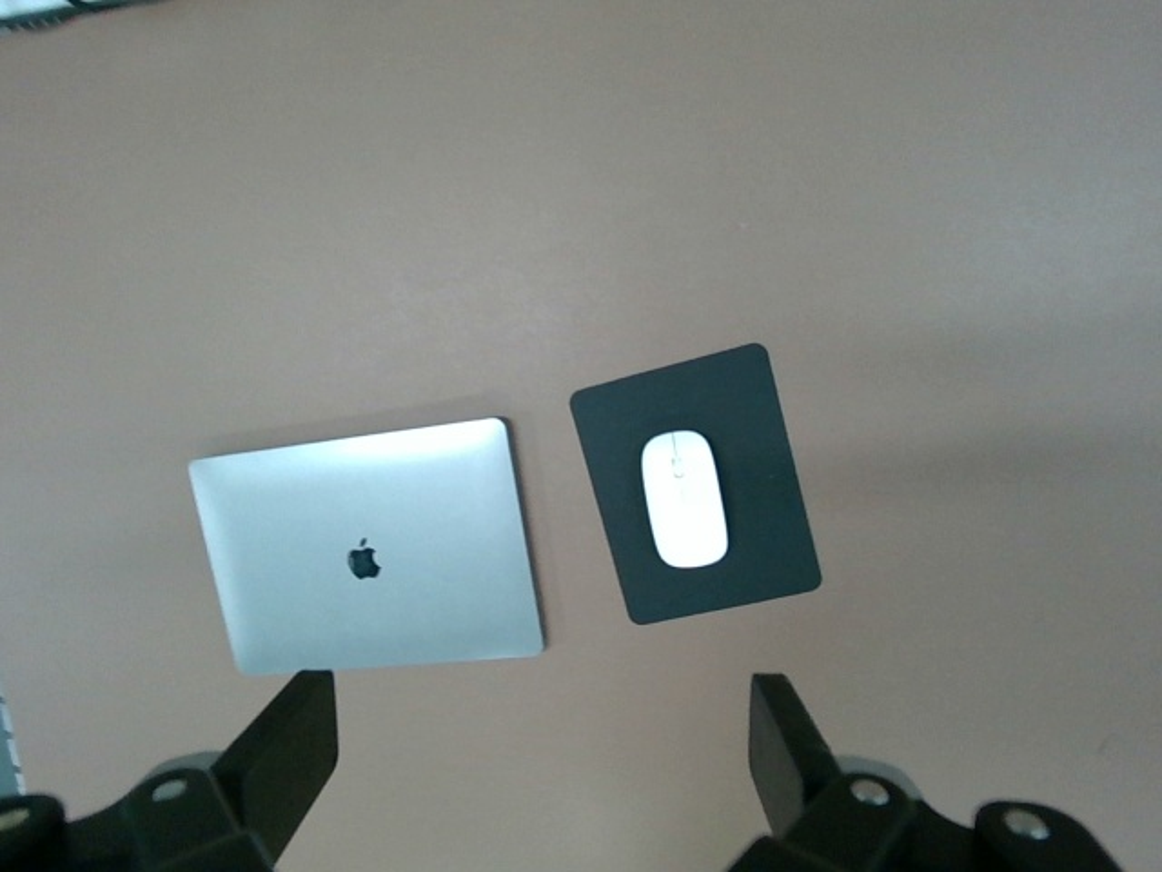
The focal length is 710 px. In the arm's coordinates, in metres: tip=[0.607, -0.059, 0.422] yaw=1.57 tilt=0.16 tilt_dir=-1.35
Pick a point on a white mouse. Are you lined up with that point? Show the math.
White mouse: at (679, 476)
Going straight down, the gripper lands at: (655, 457)
Error right in the picture ≈ 0.020 m
Error up in the picture ≈ -0.015 m
Picture right, in the arm's axes = (cos(yaw), sin(yaw)) = (cos(1.57), sin(1.57)) = (0.001, 1.000)
Picture up, in the arm's axes = (-sin(yaw), cos(yaw)) = (-1.000, 0.001)
Move = error right × picture right + error up × picture up = 0.020 × (0.001, 1.000) + (-0.015) × (-1.000, 0.001) = (0.015, 0.020) m
Target = tip + move = (0.607, -0.059) + (0.015, 0.020) = (0.622, -0.039) m
Length of the move = √(0.015² + 0.020²) = 0.025 m
Lined up (within 0.02 m)? 0.025 ≥ 0.02, so no
